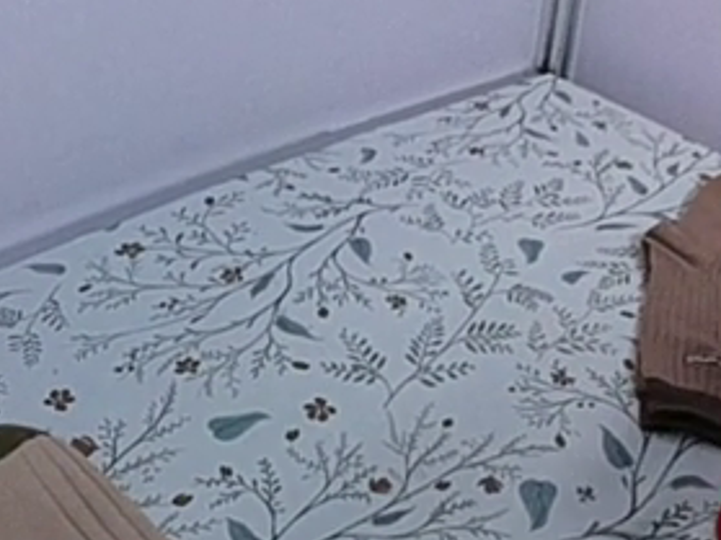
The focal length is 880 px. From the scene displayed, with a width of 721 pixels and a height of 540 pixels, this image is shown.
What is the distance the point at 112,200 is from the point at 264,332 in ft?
0.645

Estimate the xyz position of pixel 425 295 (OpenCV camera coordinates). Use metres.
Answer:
(0.041, 0.016, 0.556)

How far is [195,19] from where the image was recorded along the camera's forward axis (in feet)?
2.027

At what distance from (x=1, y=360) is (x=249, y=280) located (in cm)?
16.4

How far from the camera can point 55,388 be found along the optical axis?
1.533 ft

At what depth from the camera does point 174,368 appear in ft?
1.602

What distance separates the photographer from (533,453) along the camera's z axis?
1.477ft

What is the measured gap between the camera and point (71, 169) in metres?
0.601

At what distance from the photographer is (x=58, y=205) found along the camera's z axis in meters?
0.607

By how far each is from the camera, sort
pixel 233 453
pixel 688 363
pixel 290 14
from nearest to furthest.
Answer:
pixel 233 453 → pixel 688 363 → pixel 290 14

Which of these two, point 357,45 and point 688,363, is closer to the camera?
point 688,363

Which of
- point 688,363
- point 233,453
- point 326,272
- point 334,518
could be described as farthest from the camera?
point 326,272

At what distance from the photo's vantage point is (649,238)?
24.00 inches

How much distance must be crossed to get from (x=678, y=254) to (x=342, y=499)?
32.2 centimetres

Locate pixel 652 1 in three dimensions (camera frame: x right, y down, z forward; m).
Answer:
(0.296, -0.273, 0.835)

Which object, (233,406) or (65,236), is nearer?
(233,406)

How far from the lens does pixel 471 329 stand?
1.745 ft

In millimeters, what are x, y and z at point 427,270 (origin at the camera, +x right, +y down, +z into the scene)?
(44, 0, 580)

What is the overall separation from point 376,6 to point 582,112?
0.222 metres

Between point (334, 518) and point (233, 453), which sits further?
point (233, 453)

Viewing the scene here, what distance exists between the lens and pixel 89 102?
23.15 inches

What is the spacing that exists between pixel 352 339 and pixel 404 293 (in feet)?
0.188

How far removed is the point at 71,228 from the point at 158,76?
0.127 m
